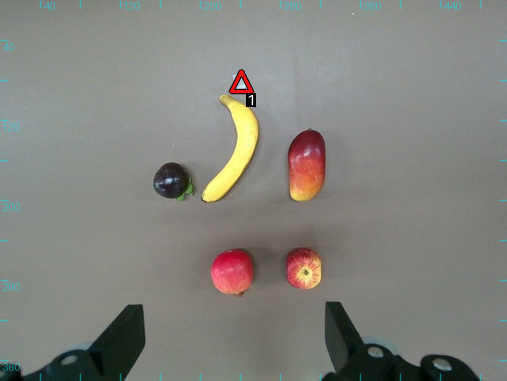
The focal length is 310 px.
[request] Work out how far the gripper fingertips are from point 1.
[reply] 448 mm
